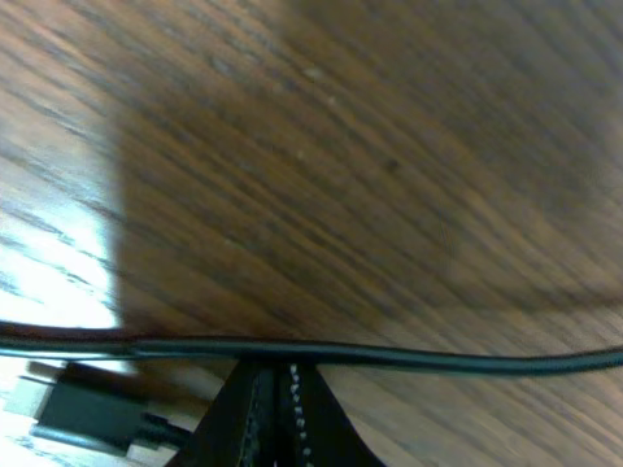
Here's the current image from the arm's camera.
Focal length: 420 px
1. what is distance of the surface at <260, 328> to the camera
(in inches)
~3.7 inches
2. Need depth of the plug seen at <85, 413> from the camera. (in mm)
~84 millimetres
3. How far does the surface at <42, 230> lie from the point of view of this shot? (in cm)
~7.8 centimetres
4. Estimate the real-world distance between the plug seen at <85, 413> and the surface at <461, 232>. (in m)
~0.090 metres
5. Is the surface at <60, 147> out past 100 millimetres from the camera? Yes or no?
No
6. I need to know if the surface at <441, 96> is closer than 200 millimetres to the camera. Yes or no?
Yes
